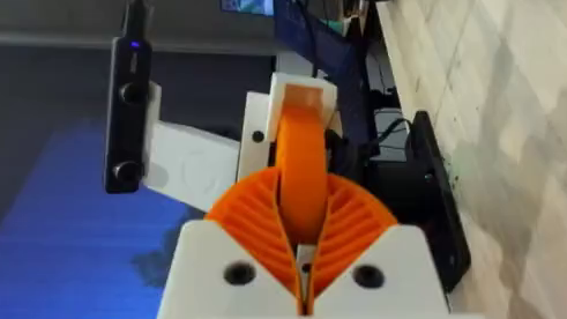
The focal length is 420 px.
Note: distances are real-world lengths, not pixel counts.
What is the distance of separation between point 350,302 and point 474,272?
0.992 ft

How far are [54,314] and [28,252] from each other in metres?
0.42

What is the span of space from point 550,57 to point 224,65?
3202mm

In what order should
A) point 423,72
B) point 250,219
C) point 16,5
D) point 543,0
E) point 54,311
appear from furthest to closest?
point 16,5
point 54,311
point 423,72
point 543,0
point 250,219

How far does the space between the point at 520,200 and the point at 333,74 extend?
2.531 ft

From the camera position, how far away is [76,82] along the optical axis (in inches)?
121.86

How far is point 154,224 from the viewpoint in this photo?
2.57 m

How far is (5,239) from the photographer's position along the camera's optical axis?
2.50m

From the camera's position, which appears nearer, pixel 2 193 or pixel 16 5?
pixel 2 193

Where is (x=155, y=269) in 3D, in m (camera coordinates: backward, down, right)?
(-2.428, 0.629, -0.730)

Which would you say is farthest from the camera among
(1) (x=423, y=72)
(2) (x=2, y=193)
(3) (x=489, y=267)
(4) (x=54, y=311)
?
(2) (x=2, y=193)

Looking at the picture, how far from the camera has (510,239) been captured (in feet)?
1.00

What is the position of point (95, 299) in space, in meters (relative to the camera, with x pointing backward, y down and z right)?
(-2.338, 0.769, -1.030)

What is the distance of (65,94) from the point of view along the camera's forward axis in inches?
119.80

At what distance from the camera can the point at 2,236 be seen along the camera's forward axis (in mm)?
2506

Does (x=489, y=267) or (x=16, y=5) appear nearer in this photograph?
(x=489, y=267)

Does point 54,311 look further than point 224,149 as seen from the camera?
Yes

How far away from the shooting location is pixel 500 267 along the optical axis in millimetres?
317

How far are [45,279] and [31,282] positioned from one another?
75 mm

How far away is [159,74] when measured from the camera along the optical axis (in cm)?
327.8

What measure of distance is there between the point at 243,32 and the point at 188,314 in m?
3.42

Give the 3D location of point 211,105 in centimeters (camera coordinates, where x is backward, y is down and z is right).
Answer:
(-313.1, -39.8, -52.9)

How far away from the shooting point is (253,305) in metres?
0.10
